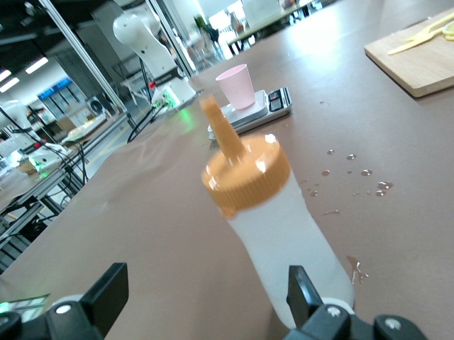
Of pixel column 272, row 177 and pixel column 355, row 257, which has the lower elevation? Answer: pixel column 355, row 257
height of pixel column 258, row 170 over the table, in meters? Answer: 0.158 m
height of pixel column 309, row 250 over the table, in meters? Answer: 0.082 m
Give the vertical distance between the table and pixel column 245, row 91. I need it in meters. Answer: 0.074 m
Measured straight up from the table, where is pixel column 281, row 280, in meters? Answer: 0.073 m
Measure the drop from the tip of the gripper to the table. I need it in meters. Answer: 0.116 m
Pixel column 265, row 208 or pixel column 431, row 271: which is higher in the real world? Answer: pixel column 265, row 208
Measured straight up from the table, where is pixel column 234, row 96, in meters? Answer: 0.074 m
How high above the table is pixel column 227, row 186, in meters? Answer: 0.157 m
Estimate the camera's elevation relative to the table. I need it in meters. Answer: 0.232 m
